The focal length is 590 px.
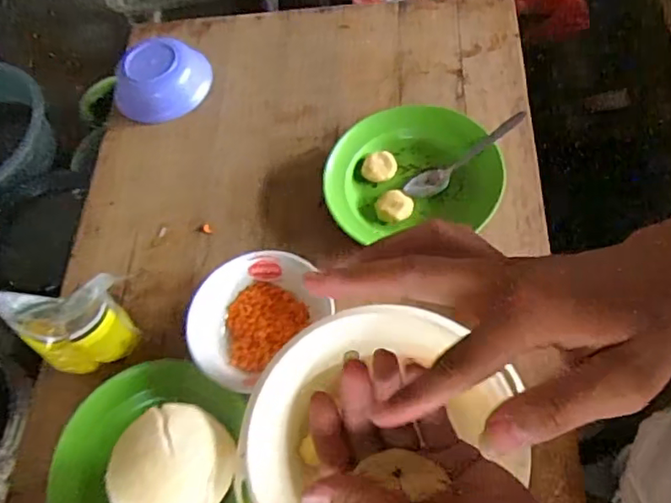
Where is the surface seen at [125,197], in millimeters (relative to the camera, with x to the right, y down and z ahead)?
(-288, -73, 809)

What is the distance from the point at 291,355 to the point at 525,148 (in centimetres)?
41.2

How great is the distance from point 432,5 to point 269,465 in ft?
2.199

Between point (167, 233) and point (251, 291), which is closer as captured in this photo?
point (251, 291)

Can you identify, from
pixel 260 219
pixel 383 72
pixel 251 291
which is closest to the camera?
pixel 251 291

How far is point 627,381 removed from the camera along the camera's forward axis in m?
0.254

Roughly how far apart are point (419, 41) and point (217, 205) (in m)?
0.367

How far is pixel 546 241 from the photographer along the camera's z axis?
0.692m

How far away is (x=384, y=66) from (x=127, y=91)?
0.372 m

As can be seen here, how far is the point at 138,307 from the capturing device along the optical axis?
0.711 m

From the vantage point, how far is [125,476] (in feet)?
1.721

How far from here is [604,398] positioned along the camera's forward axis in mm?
254

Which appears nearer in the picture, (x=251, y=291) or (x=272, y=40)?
(x=251, y=291)

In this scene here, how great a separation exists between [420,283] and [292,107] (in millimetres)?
585

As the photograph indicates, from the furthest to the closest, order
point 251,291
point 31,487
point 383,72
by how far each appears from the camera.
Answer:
1. point 31,487
2. point 383,72
3. point 251,291

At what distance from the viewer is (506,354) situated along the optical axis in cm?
26.3

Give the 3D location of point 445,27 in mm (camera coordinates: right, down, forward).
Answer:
(156, -318, 838)

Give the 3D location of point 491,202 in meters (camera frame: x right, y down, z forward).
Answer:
(0.189, -0.059, 0.715)

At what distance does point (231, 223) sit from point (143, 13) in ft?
4.662

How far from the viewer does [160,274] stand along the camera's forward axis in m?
0.724

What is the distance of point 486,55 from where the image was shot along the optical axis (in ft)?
2.679

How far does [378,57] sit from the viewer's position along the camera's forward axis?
0.843m

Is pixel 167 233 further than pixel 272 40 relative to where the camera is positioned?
No
